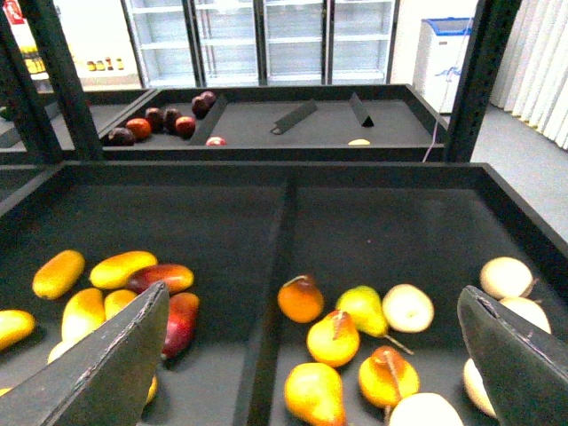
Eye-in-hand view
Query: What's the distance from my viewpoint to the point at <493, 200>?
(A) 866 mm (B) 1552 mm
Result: A
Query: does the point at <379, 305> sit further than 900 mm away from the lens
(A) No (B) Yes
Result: A
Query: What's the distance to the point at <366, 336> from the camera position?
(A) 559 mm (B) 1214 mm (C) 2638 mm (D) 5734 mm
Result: A
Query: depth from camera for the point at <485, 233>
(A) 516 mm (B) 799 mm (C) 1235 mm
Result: B
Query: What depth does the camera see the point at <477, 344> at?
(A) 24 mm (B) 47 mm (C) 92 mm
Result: C
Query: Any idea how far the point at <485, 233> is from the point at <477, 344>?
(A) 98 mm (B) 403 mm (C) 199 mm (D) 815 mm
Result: D
